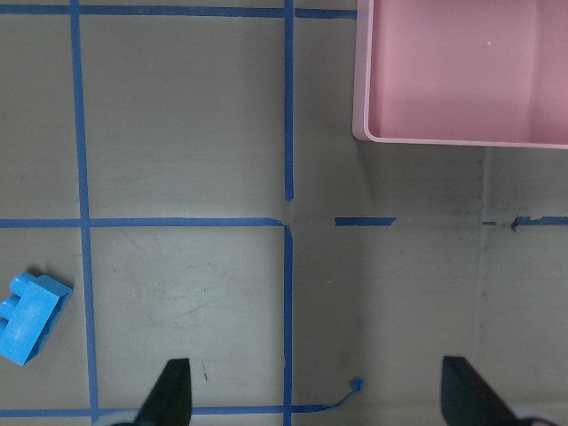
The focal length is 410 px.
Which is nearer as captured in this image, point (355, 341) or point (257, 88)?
point (257, 88)

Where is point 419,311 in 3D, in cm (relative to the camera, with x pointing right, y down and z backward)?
(16.6, 12.1, -51.5)

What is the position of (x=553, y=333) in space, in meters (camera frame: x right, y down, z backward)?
(0.342, 0.152, -0.526)

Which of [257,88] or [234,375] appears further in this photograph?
[234,375]

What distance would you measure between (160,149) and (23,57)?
0.182 metres

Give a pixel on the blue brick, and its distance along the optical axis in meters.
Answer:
(31,316), 0.465 meters

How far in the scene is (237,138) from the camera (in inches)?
19.03

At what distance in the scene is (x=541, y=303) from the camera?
20.49 inches

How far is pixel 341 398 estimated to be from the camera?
525 mm

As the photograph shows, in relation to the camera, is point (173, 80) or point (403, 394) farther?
point (403, 394)

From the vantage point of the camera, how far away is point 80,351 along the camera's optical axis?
50.5 cm

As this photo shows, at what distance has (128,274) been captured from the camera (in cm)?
49.7

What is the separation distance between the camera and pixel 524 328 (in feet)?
1.718

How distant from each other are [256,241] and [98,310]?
0.688ft

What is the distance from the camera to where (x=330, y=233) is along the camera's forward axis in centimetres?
50.0

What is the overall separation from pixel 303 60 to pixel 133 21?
0.647 ft

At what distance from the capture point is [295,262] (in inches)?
19.78

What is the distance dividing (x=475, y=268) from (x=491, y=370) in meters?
0.137
